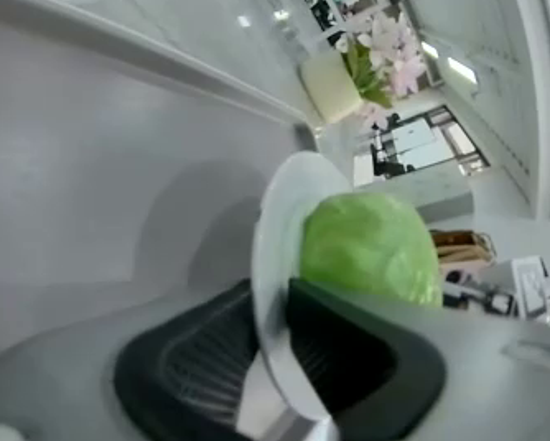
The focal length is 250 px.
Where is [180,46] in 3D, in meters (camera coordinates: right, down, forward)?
(-0.076, -0.135, 0.157)

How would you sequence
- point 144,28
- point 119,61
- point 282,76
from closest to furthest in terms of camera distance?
point 119,61 → point 144,28 → point 282,76

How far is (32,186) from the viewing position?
0.230 feet

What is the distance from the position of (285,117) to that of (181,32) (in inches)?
5.11

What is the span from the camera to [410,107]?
4984mm

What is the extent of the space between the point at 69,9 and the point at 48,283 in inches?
4.76

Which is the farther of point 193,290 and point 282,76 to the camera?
point 282,76

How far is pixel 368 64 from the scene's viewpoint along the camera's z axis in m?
0.319

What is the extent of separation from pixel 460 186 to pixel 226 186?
176.61 inches

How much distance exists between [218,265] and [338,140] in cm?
40.2

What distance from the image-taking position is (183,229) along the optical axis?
5.10 inches

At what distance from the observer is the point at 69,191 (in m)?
0.083

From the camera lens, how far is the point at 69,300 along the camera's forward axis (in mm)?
78

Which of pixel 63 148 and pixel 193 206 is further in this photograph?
pixel 193 206

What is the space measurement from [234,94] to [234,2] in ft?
0.640

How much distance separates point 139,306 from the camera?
0.335 feet

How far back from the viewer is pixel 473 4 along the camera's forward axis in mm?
2054

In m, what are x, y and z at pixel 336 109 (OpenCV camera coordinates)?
(0.109, -0.187, 0.391)

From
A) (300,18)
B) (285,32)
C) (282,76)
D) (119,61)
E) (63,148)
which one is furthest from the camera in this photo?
(300,18)

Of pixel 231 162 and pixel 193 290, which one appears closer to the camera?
pixel 193 290

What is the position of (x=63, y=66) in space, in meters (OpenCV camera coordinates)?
(-0.099, -0.065, 0.077)

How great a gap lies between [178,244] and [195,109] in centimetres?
8.9

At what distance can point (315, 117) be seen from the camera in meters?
0.381
